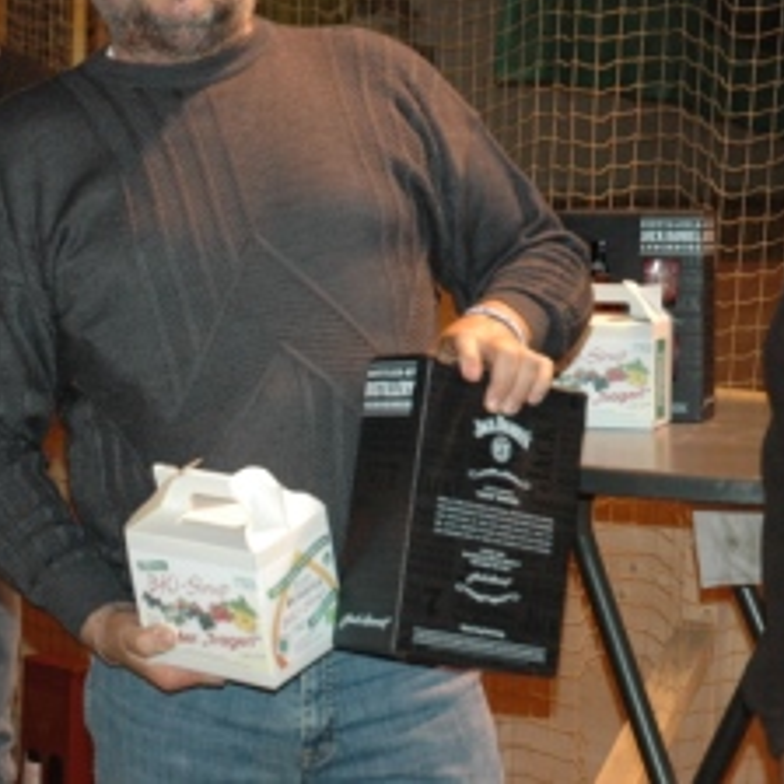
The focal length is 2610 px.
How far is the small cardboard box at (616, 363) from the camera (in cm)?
342.5
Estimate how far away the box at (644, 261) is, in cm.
351.9
